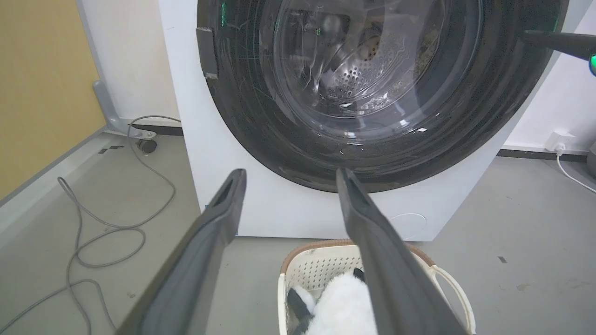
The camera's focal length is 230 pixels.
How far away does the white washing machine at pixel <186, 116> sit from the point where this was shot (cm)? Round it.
approximately 38 centimetres
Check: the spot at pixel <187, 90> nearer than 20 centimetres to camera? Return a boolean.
false
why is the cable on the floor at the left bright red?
it isn't red, the cable on the left is grey.
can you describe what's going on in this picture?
a gripper with two dark fingers is pointed at a white front-loading washing machine. below it there's a light-coloured basket with something white and fluffy inside. a grey cable lies loosely across the floor on the left.
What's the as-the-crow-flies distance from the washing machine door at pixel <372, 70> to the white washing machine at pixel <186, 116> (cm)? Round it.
approximately 33 centimetres
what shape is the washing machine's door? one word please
round
